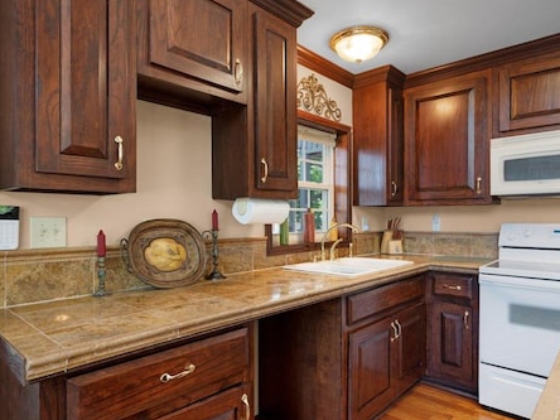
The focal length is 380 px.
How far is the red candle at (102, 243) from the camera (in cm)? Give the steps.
Endpoints: (101, 229), (101, 257)
Actual span ≈ 11.0 cm
Span in pixels = 257 - 229 = 28 px
Distance from the camera = focal length * actual span / span in pixels = 380 * 11.0 / 28 = 149.3 cm
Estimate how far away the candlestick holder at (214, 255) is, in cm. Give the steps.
Endpoints: (210, 230), (217, 279)
Actual span ≈ 24.9 cm
Span in pixels = sqrt((217 - 210)^2 + (279 - 230)^2) = 49 px
Distance from the camera = focal length * actual span / span in pixels = 380 * 24.9 / 49 = 193.1 cm
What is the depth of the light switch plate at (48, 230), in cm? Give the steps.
Endpoints: (29, 232), (66, 232)
Actual span ≈ 14.4 cm
Span in pixels = 66 - 29 = 37 px
Distance from the camera = focal length * actual span / span in pixels = 380 * 14.4 / 37 = 147.9 cm
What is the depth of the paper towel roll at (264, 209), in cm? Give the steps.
Endpoints: (231, 211), (289, 211)
Actual span ≈ 30.2 cm
Span in pixels = 289 - 231 = 58 px
Distance from the camera = focal length * actual span / span in pixels = 380 * 30.2 / 58 = 197.9 cm
